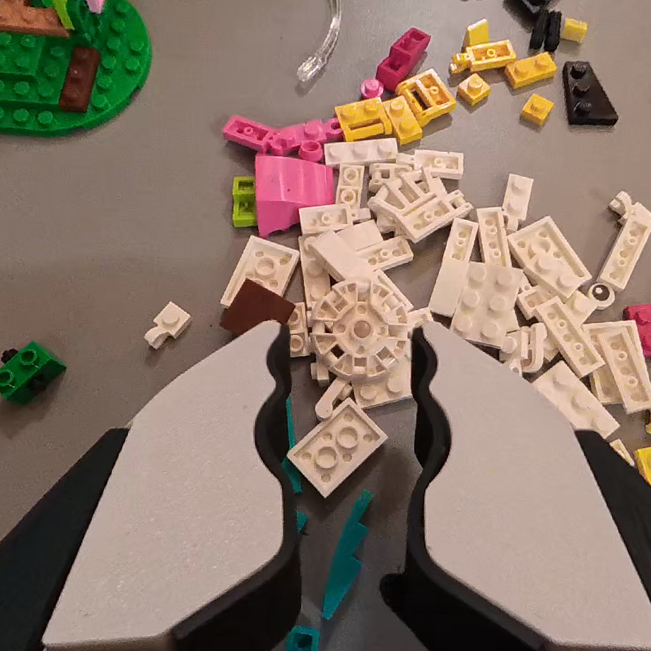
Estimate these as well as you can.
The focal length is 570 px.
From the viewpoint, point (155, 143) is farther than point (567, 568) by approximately 5.1 in.
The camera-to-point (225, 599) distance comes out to 2.6 in.
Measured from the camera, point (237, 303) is 6.6 in away.
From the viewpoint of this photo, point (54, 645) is 2.5 in away.
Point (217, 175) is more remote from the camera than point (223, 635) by 5.0 in.
